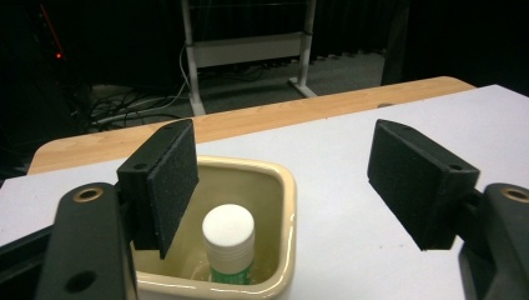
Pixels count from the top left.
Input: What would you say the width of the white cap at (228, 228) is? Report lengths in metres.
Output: 0.023 m
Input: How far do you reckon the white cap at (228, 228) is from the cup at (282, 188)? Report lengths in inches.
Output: 1.5 in
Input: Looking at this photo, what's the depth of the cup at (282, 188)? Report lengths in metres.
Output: 0.155 m
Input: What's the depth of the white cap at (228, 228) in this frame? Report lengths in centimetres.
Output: 13.3 cm
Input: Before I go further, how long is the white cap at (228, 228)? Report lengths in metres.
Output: 0.034 m
